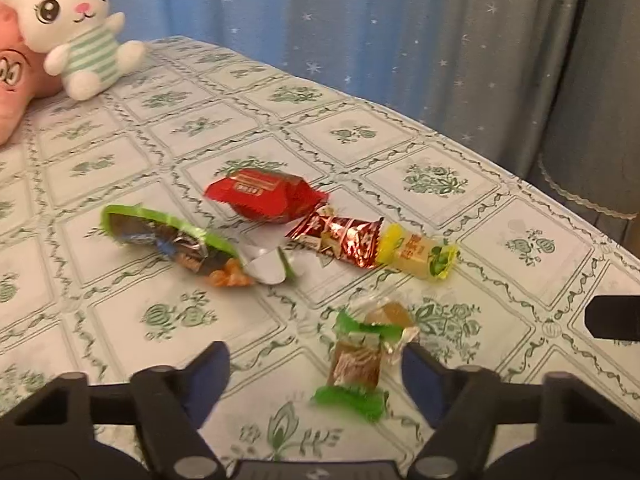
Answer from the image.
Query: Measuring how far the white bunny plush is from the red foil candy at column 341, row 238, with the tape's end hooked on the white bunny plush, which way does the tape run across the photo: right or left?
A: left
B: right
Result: B
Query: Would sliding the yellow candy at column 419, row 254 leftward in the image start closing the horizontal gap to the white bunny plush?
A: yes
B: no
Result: A
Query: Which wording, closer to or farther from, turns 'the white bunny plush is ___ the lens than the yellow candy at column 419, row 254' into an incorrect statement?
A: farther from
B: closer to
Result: B
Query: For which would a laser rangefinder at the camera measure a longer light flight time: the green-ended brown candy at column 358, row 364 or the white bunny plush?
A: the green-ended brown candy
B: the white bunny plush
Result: B
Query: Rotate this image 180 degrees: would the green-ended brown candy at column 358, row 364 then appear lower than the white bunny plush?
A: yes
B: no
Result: B
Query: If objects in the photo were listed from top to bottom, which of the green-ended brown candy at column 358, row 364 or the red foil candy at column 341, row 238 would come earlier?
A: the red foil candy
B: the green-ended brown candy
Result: A
